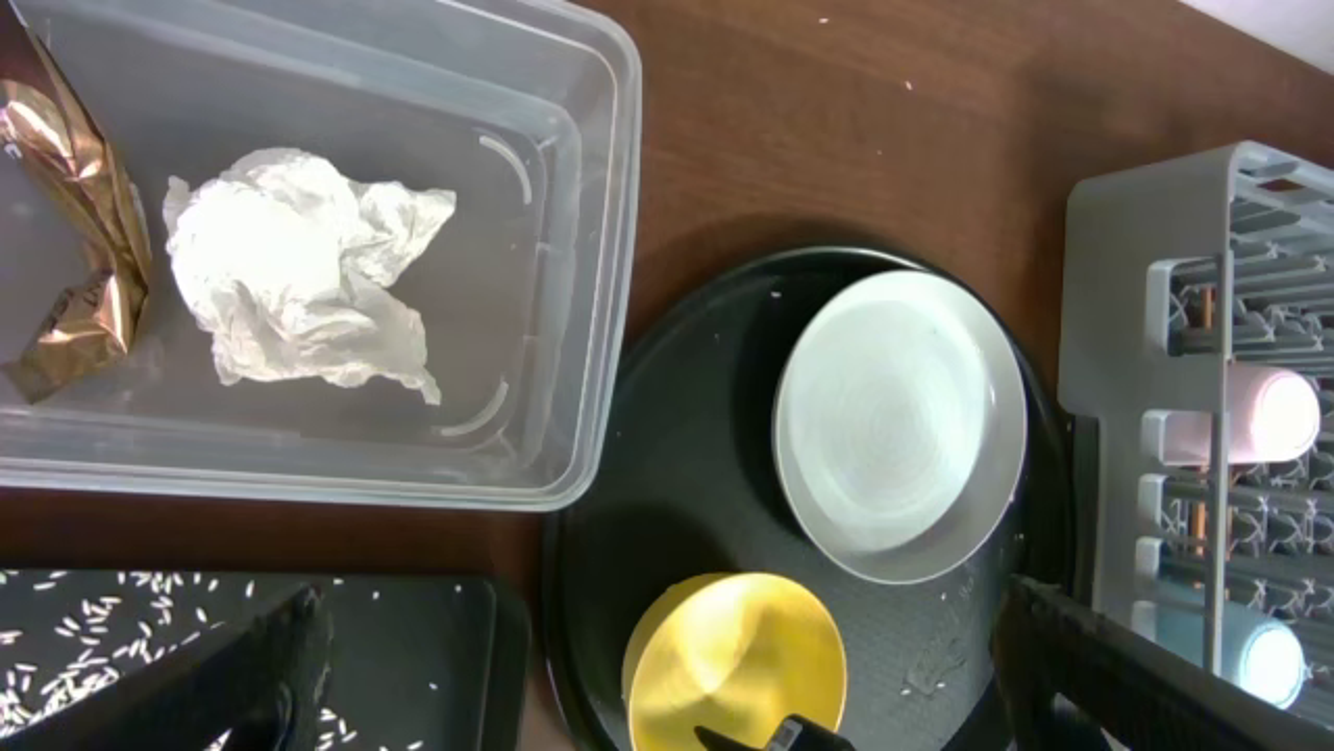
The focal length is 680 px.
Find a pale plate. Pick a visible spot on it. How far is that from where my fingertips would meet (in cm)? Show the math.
Where the fingertips would meet: pixel (661, 616), depth ≈ 9.5 cm
Pale plate: pixel (897, 428), depth ≈ 42.4 cm
Forward = object depth - fingertip depth = 42.4 - 9.5 = 32.9 cm
Right of the fingertips ≈ 14.4 cm
Down from the fingertips ≈ -0.1 cm
Straight-line distance = √(forward² + right² + down²) = √(32.9² + 14.4² + (-0.1)²) = 35.9 cm
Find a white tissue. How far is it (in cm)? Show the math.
Location: (303, 272)
Edges: (295, 379), (317, 157)
Apparent span = √((317 - 295)² + (379 - 157)²) = 223 px
True span ≈ 9.2 cm
Distance = focal length × true span / apparent span = 680 × 9.2 / 223 = 28.1 cm
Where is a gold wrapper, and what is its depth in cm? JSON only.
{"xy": [113, 222], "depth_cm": 25.3}
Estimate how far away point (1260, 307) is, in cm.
55.6
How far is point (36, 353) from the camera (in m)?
0.249
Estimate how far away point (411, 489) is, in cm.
30.3
